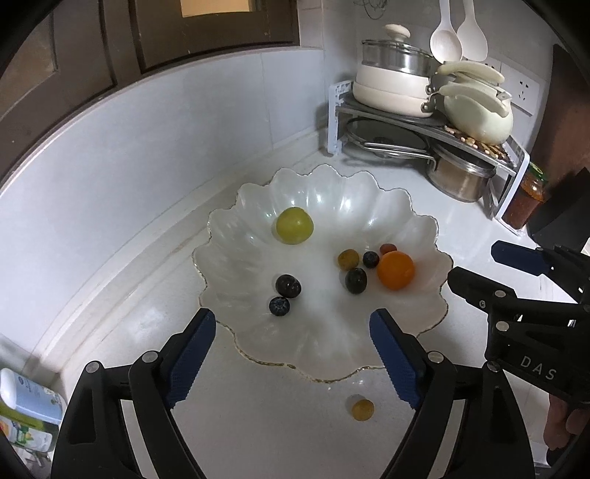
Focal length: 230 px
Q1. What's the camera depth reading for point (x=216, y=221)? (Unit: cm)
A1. approximately 26.4 cm

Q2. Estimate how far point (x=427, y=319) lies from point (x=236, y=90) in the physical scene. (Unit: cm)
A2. approximately 38.5 cm

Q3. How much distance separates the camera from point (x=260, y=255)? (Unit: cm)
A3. approximately 29.3 cm

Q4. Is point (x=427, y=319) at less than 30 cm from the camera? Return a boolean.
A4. true

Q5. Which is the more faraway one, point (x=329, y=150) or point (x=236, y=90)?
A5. point (x=329, y=150)

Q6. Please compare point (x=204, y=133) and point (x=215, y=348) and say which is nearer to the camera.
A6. point (x=215, y=348)

